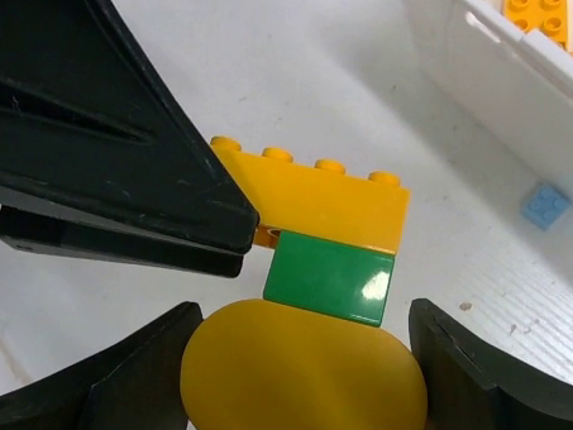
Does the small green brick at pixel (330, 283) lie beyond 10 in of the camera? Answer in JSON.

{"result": false}

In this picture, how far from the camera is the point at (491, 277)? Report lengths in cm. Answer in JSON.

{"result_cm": 24.2}

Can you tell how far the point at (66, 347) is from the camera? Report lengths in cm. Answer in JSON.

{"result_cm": 29.4}

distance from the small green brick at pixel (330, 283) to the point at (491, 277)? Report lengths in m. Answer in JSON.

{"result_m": 0.147}

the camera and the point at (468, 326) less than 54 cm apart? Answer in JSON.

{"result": true}

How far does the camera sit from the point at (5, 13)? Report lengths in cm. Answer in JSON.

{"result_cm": 12.8}

